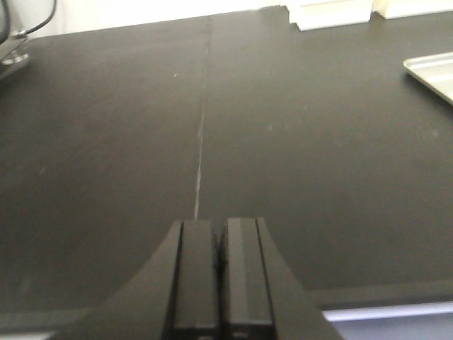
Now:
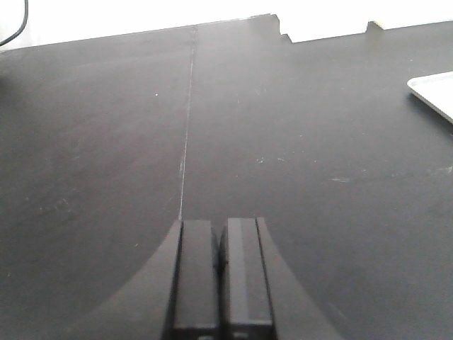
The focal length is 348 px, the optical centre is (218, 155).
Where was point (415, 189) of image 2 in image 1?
[402, 149]
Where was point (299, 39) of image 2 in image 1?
[306, 27]
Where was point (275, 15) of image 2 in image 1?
[285, 7]
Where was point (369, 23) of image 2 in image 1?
[373, 13]
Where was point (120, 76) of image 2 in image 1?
[142, 60]
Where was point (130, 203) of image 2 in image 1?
[155, 160]
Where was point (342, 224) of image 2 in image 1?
[337, 175]
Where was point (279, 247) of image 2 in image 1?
[282, 192]
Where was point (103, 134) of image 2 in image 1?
[129, 107]
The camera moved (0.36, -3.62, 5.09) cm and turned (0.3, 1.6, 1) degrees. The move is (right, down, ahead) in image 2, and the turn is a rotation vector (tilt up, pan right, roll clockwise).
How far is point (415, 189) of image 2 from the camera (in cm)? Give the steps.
In image 1: (402, 149)
Lens distortion: small
Corrected for the turn = (402, 149) rotated by (-0.3, -1.6, -1) degrees = (390, 148)
Parallax in y = 148 - 189 = -41 px
Pixels from centre = 148 - 155 = -7 px
Depth = (focal length * move down - pixels from centre * move ahead) / parallax = (348 * (-3.62) - (-7) * 5.09) / (-41) = (-1259.76 - (-35.63)) / (-41) = -1224.13 / (-41) = 29.9 cm
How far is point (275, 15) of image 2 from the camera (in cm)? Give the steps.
In image 1: (285, 7)
Lens distortion: small
Corrected for the turn = (285, 7) rotated by (-0.3, -1.6, -1) degrees = (272, 9)
Parallax in y = 9 - 15 = -6 px, too small to triangulate
Estimated depth: about 74.6 cm
